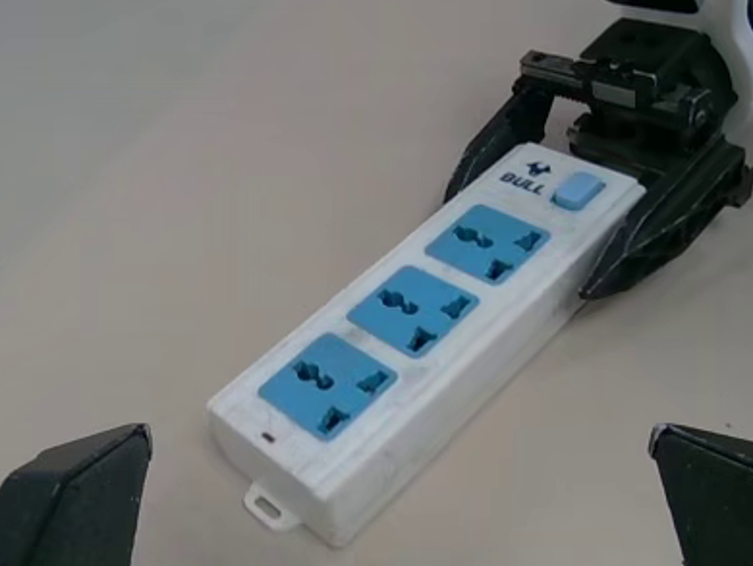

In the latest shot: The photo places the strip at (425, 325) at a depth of 256 millimeters.
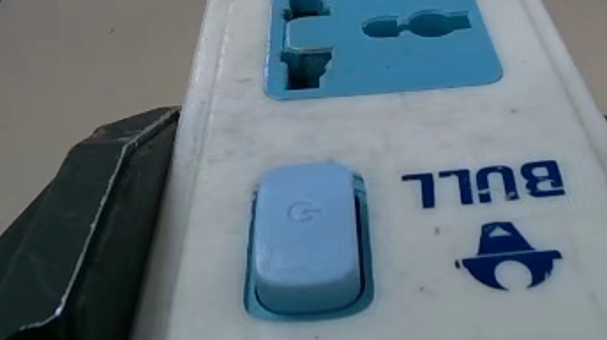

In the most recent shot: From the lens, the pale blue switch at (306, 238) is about 67 millimeters away.
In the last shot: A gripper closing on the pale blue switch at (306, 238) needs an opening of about 11 millimeters.
